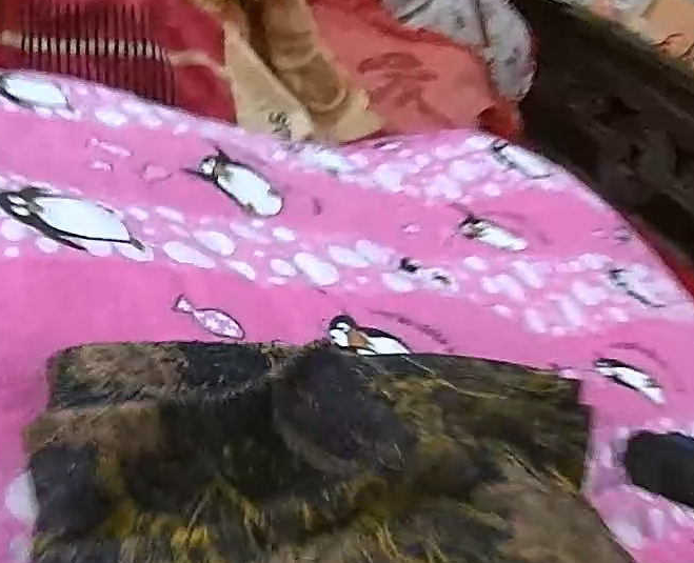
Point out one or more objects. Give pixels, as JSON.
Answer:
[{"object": "brown patterned cloth", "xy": [324, 559]}]

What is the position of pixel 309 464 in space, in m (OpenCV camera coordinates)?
(-0.009, 0.048, 0.166)

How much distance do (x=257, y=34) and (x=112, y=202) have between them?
530mm

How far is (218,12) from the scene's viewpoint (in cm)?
65.4

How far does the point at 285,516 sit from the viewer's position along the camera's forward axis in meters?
0.157

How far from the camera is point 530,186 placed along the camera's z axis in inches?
19.32

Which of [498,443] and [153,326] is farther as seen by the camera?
[498,443]

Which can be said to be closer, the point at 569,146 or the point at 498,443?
the point at 498,443

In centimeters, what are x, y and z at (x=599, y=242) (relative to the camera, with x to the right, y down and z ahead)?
(19.6, -3.7, 47.6)

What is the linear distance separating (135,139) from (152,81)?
1.010 ft

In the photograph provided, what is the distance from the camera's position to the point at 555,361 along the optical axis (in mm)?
315

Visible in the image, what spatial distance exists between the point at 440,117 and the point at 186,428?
2.359ft

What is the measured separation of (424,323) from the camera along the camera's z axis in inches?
10.65

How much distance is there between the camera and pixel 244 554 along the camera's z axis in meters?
0.145

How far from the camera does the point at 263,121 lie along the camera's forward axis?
664 mm

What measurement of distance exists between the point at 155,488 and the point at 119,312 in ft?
0.206

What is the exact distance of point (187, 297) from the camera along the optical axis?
208mm

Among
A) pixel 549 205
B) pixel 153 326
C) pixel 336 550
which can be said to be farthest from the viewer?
pixel 549 205
